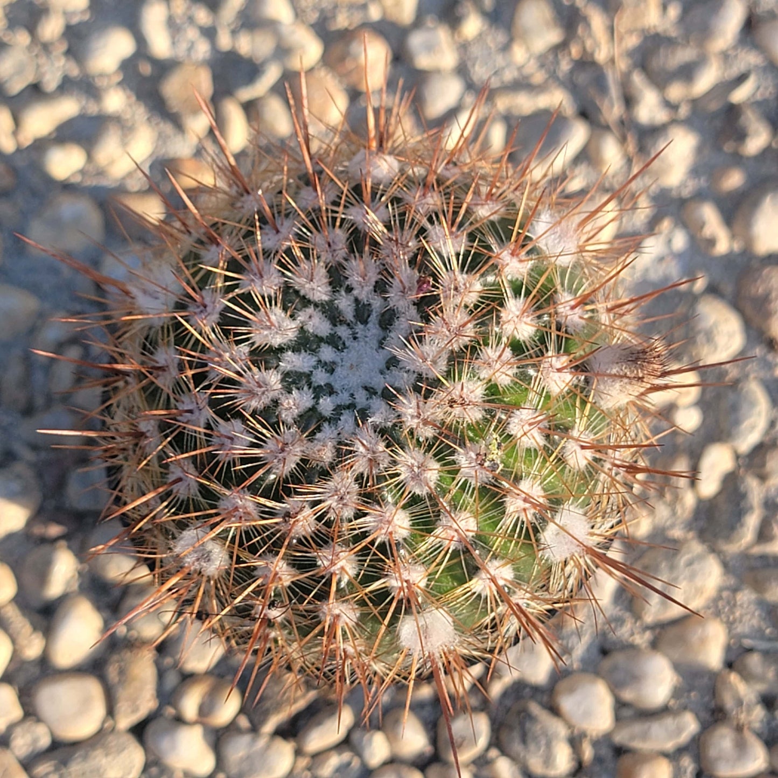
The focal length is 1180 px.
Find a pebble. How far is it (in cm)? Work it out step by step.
Position in the image: (657, 731)
Edge pixels: (611, 737), (699, 727)
Apparent size = √((699 - 611)² + (737 - 727)²) = 89 px
True size ≈ 1.7 cm
Distance from the camera = focal length × true size / apparent size = 1180 × 1.7 / 89 = 22.5 cm
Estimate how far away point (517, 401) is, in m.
0.175
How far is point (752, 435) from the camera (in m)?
0.246
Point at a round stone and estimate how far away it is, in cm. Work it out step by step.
Position in the image: (639, 677)
Edge pixels: (601, 661), (672, 692)
Apparent size = √((672 - 601)² + (692 - 661)²) = 77 px
True size ≈ 1.5 cm
Distance from the camera = focal length × true size / apparent size = 1180 × 1.5 / 77 = 23.0 cm
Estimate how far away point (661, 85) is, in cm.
25.9
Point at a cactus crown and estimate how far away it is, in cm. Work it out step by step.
Position in the image: (377, 400)
Edge pixels: (218, 629), (540, 162)
Apparent size = √((540 - 218)² + (629 - 162)²) = 567 px
True size ≈ 8.6 cm
Distance from the camera = focal length × true size / apparent size = 1180 × 8.6 / 567 = 17.9 cm
